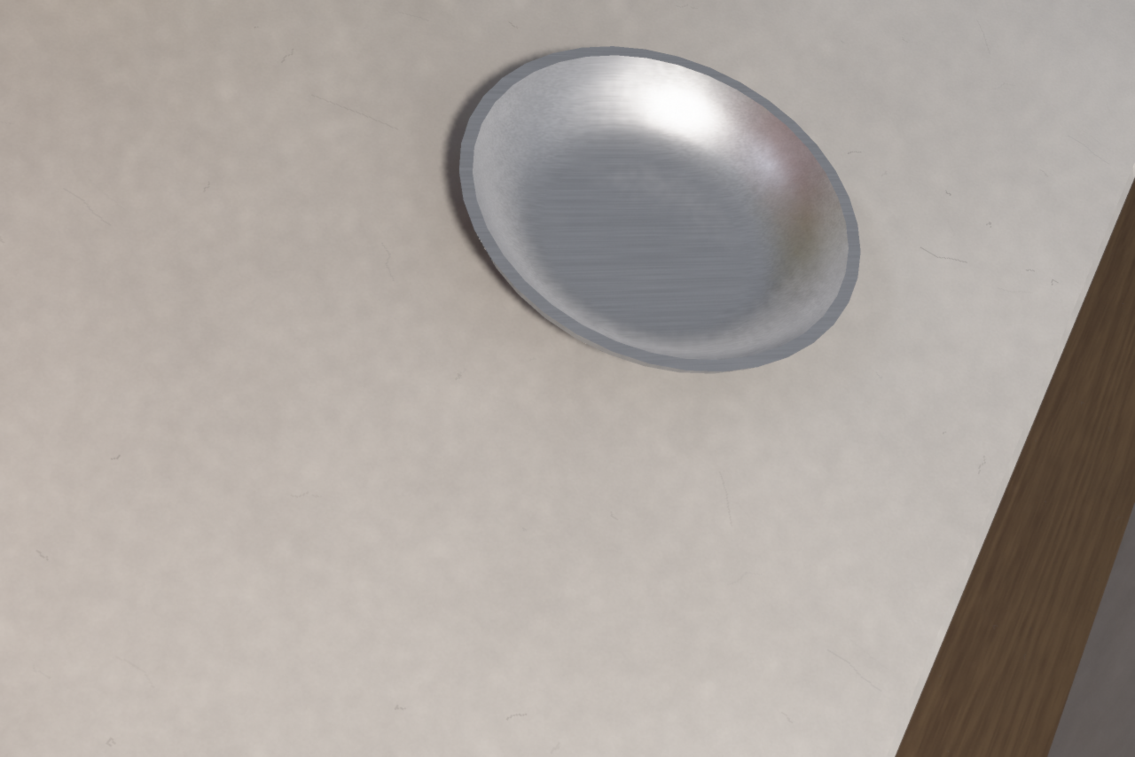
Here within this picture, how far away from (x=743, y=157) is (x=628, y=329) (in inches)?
2.42

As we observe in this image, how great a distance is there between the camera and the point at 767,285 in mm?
397

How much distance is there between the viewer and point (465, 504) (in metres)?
0.347

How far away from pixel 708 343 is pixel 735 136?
6.1 centimetres

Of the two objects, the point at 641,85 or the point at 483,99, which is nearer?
the point at 483,99

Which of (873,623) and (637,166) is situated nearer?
(873,623)

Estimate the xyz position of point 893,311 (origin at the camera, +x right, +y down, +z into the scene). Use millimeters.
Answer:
(78, -16, 411)

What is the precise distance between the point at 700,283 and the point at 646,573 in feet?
0.254

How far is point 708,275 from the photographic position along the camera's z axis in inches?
15.59

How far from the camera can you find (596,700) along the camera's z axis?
330 millimetres

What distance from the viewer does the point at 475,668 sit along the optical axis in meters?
0.327

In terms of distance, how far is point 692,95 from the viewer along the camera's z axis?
414mm

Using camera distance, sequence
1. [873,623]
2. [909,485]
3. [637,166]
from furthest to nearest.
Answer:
[637,166]
[909,485]
[873,623]

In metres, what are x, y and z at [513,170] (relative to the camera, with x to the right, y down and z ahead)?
(-0.012, -0.048, 0.393)

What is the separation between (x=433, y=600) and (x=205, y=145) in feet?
0.396

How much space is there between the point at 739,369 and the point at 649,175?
6.9 cm

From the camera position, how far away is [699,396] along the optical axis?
380mm

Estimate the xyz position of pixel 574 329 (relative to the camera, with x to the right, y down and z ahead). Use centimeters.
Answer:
(0.1, -1.0, 35.6)

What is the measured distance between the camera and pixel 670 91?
413 millimetres

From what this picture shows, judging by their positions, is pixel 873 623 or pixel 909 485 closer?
pixel 873 623

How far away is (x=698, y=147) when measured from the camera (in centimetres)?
41.5

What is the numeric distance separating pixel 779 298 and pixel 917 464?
1.92 inches

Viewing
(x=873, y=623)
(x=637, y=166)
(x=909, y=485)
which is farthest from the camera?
(x=637, y=166)
